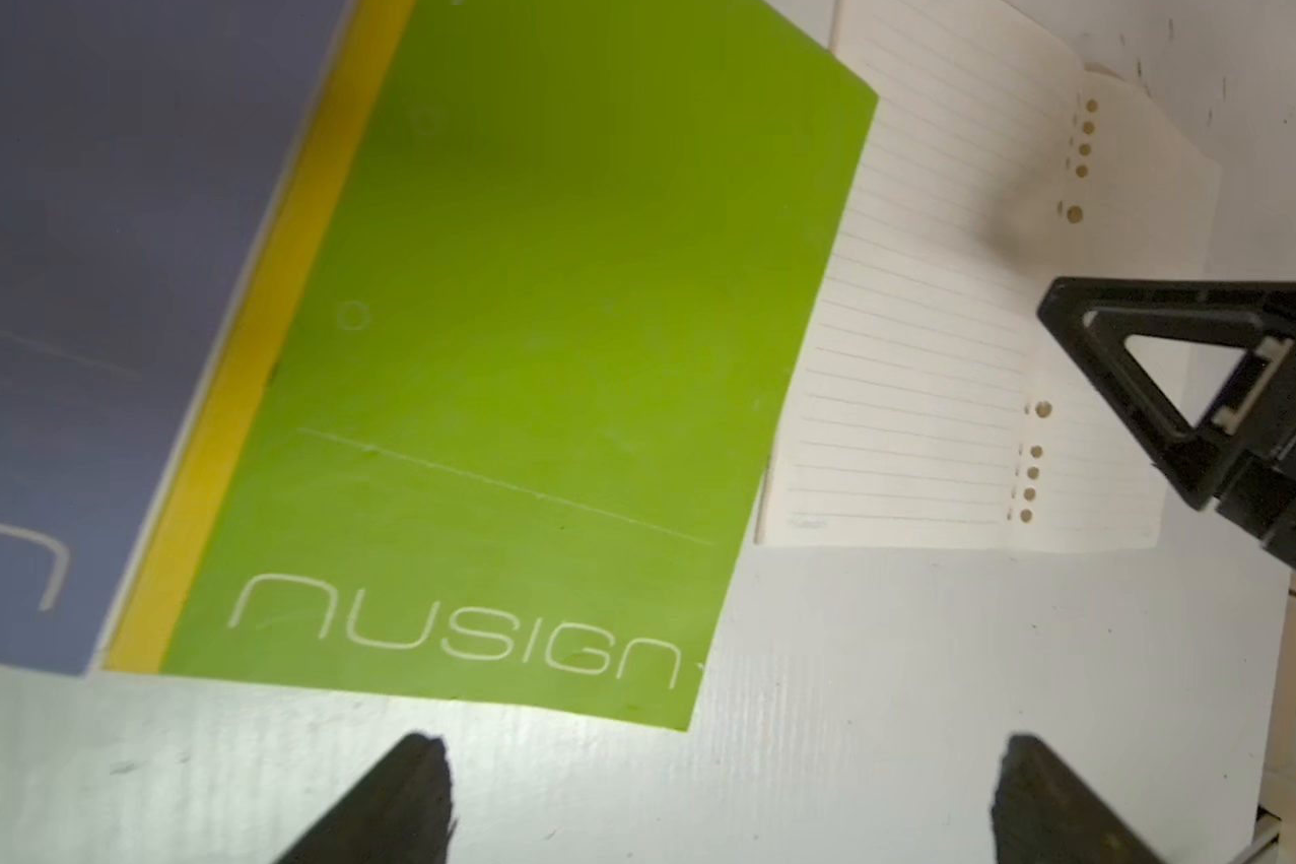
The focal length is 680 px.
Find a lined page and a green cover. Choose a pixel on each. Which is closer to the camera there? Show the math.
Lined page: at (926, 338), depth ~ 27.5 cm
Green cover: at (486, 511), depth ~ 18.5 cm
Comparison: 18.5 < 27.5
Closer to the camera: green cover
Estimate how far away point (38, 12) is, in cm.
12.9
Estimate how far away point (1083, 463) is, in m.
0.35
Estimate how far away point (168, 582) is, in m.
0.15
